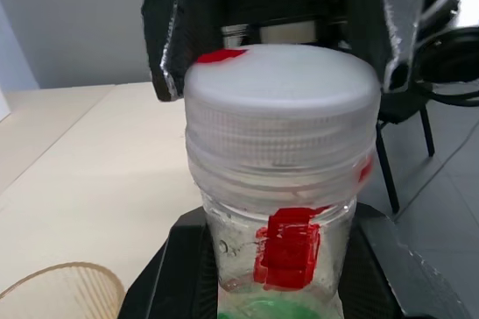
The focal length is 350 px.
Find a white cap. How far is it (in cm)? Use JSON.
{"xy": [281, 116], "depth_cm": 5.3}
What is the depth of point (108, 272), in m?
0.182
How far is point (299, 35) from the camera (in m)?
0.110
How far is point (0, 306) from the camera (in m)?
0.170
